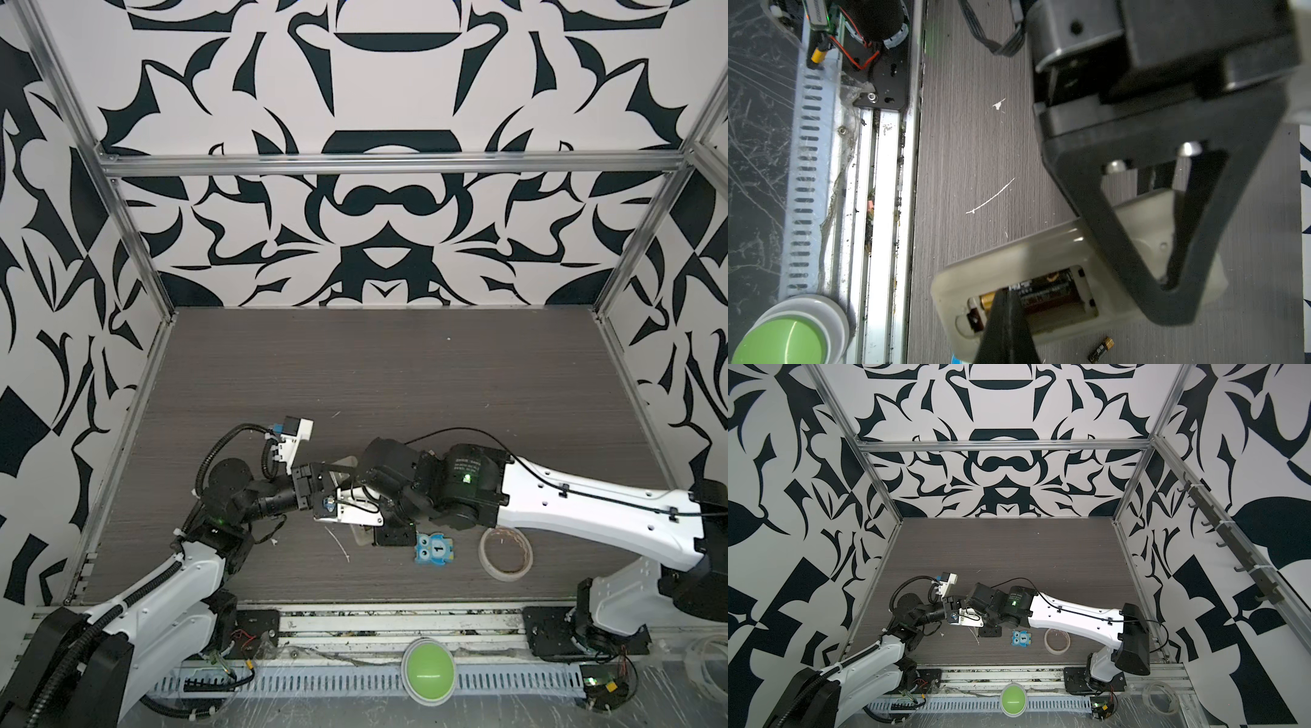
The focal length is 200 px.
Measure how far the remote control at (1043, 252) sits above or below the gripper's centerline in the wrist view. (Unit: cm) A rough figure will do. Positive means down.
-2

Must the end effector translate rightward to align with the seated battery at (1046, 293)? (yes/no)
yes

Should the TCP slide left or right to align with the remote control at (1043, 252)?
right

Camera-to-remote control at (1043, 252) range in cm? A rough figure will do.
9

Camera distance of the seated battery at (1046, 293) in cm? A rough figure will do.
9

